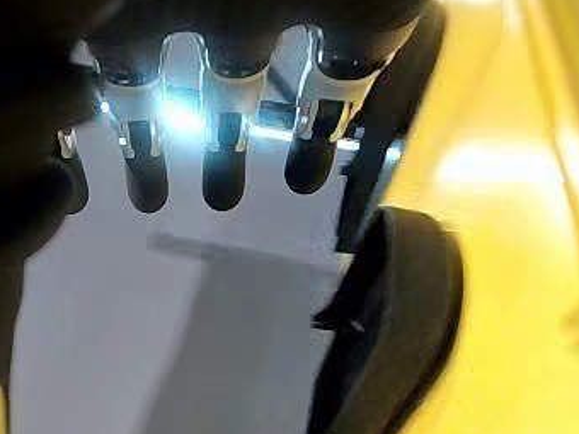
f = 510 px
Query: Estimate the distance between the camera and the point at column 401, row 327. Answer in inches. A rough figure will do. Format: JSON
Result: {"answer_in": 14}
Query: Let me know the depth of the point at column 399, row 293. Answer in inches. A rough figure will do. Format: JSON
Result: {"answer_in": 14}
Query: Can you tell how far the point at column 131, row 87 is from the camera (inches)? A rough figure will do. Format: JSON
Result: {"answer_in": 5}
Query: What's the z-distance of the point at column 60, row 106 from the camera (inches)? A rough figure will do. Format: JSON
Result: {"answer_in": 2}
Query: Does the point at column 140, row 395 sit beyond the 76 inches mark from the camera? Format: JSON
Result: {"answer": false}
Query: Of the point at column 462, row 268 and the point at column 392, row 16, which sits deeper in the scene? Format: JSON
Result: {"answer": "point at column 462, row 268"}
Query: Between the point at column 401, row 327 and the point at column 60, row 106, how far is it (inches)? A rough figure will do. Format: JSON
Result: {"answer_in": 13}
